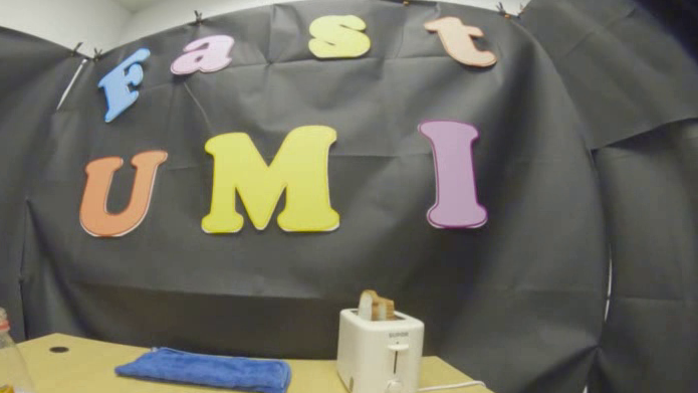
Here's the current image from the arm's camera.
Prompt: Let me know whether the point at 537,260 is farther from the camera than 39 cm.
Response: Yes.

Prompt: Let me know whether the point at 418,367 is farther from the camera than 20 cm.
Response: Yes.

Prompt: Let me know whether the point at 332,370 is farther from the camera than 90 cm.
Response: No.

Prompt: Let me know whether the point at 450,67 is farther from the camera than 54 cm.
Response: Yes.

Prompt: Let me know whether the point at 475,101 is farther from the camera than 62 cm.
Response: Yes.

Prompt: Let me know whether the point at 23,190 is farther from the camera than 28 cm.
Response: Yes.

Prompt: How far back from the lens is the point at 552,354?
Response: 60.1 cm.

